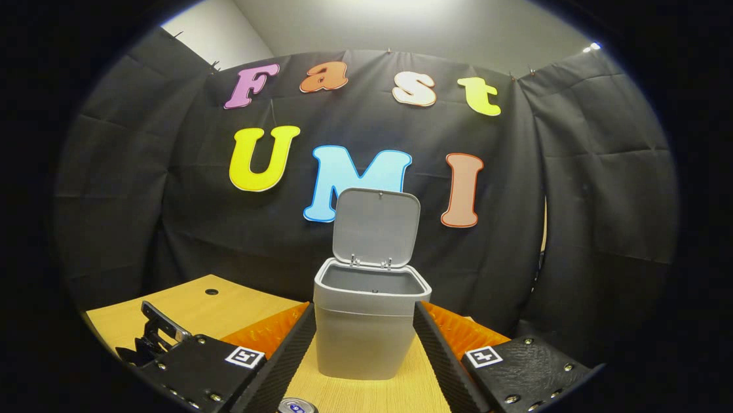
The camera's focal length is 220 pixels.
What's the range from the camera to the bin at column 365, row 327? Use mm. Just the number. 284
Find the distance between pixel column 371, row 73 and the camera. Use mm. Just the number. 759
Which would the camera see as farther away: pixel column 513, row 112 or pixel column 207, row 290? pixel column 513, row 112
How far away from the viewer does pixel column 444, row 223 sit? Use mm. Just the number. 711
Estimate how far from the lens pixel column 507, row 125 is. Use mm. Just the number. 688
